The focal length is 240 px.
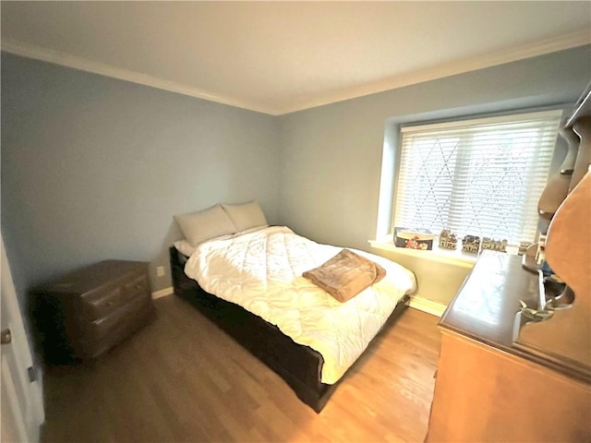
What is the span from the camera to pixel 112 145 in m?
2.13

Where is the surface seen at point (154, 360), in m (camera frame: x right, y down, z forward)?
(-1.01, 1.00, 1.71)

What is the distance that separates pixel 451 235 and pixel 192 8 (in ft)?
8.96

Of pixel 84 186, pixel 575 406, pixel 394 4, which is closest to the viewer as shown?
pixel 575 406

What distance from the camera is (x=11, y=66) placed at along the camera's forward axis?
1.66m

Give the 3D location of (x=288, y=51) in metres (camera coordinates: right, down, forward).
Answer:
(-0.05, -1.24, 1.73)

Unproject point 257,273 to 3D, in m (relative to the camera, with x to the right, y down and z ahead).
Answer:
(-0.31, 0.42, 1.92)

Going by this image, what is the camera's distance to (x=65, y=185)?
1933 mm

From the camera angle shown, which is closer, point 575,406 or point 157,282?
point 575,406

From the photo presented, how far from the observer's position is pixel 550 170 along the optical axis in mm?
1884

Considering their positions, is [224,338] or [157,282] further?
[157,282]

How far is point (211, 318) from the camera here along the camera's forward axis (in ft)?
7.16

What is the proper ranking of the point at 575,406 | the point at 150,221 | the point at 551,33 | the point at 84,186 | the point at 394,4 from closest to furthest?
the point at 575,406
the point at 394,4
the point at 551,33
the point at 84,186
the point at 150,221

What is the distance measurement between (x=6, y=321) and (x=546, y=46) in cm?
343

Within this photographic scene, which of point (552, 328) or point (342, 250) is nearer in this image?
point (552, 328)

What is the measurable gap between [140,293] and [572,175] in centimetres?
294

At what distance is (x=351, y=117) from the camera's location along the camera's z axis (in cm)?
263

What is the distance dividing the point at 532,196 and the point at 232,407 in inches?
109

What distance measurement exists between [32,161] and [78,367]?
1.53m

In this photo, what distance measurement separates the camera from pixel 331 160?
290cm

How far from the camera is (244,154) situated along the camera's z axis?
314 centimetres

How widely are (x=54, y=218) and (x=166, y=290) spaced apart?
3.91 feet

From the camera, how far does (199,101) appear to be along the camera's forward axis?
2.62 metres
